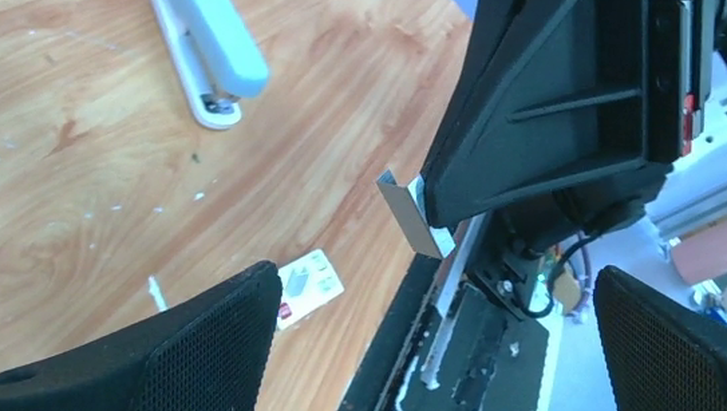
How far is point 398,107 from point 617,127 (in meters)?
0.347

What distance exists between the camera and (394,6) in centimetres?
60.0

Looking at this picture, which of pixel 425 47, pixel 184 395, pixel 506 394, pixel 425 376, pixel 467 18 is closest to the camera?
pixel 184 395

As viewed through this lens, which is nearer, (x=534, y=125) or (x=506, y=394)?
(x=534, y=125)

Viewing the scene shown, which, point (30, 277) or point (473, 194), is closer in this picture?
point (473, 194)

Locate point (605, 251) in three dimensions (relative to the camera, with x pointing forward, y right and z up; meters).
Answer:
(0.659, 0.289, -0.054)

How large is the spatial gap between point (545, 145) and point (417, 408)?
0.821 feet

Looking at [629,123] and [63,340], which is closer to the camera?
[629,123]

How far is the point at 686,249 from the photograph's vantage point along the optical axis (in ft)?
2.557

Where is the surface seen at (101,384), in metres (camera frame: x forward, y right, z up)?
(0.077, -0.033, -0.023)

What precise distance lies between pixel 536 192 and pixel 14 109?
26.1 cm

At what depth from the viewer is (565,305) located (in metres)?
0.538

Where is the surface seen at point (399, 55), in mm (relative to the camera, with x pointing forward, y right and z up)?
(558, 36, 145)

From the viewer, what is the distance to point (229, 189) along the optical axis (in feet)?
1.180

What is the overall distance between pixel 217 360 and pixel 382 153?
365 mm

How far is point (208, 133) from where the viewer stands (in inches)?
14.52

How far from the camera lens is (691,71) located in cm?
17.0

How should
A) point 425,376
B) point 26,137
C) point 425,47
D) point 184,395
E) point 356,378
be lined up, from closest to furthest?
point 184,395 → point 26,137 → point 356,378 → point 425,376 → point 425,47

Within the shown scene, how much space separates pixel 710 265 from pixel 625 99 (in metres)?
0.715

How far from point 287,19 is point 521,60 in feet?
1.157

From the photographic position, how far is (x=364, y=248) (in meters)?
0.407

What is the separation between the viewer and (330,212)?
15.84 inches

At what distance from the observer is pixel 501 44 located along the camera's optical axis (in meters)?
0.159
